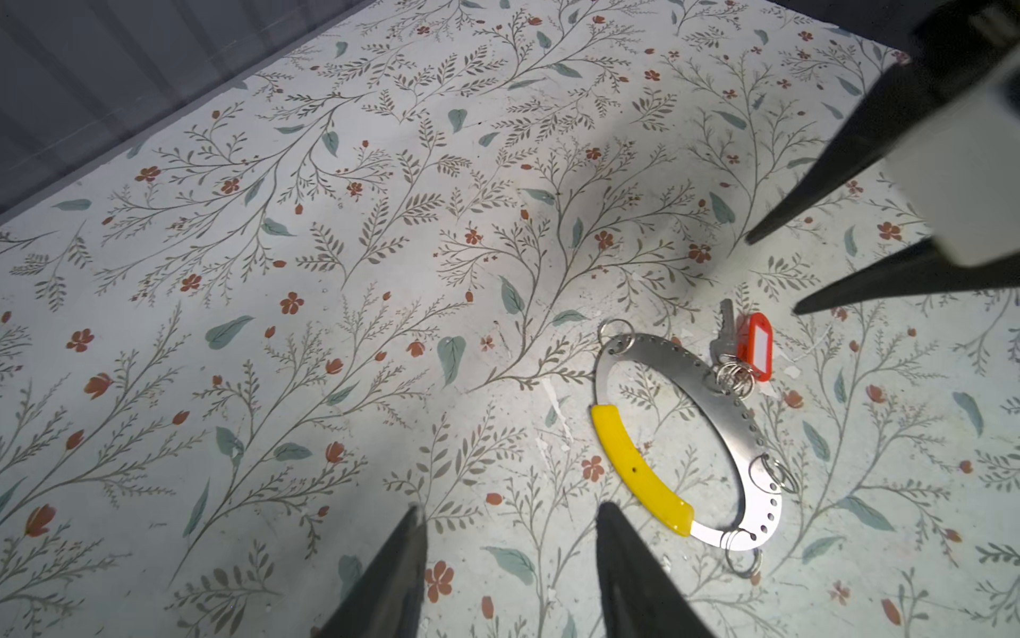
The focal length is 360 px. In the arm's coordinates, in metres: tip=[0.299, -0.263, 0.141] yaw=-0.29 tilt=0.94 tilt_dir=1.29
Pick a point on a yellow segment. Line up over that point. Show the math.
Yellow segment: at (656, 497)
Where the gripper would land: (511, 521)
Error right in the image ≈ 0.085 m
Error up in the image ≈ 0.012 m
Image right, in the arm's axes = (cos(yaw), sin(yaw)) = (cos(-0.29), sin(-0.29)) = (0.958, -0.286)
Image up, in the arm's axes = (-sin(yaw), cos(yaw)) = (0.286, 0.958)
Move = error right * image right + error up * image up = 0.085 * (0.958, -0.286) + 0.012 * (0.286, 0.958) = (0.085, -0.013) m
New position = tip + move = (0.299, -0.263) + (0.085, -0.013) = (0.384, -0.276) m
Distance to move = sqrt(0.085^2 + (-0.013)^2) = 0.086 m
Lined up to begin with (within 0.02 m)? 0.086 >= 0.02, so no
